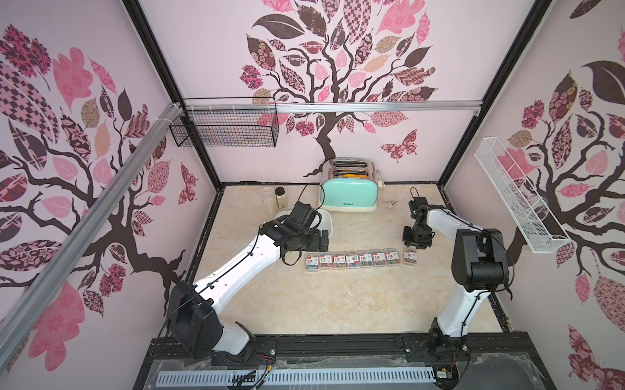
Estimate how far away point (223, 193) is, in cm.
120.7
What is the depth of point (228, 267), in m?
0.47
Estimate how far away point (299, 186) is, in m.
1.23
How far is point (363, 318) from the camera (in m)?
0.82
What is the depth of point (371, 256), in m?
0.94
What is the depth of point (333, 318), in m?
0.82
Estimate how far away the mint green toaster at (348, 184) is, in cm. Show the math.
Edges: (320, 184), (377, 184)
Physical size ≈ 24.4 cm
Size in the image = 377 − 320 = 57 px
Focal length ≈ 240 px
Distance = focal length × physical size / size in the image = 240 × 24.4 / 57 = 102.7 cm
